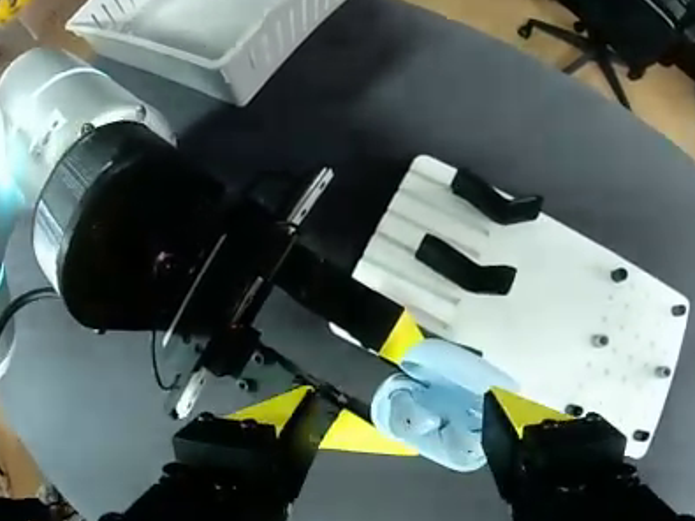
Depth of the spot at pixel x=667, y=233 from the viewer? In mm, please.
The camera is 264 mm from the spot at pixel x=667, y=233.
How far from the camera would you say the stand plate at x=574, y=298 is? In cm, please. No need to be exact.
About 25 cm from the camera.
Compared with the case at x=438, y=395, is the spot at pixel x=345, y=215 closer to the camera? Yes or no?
no
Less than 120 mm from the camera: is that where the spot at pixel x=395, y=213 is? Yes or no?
no
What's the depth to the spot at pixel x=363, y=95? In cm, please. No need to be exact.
32 cm or so.
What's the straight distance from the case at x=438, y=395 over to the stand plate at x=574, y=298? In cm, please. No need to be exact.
20 cm or so.
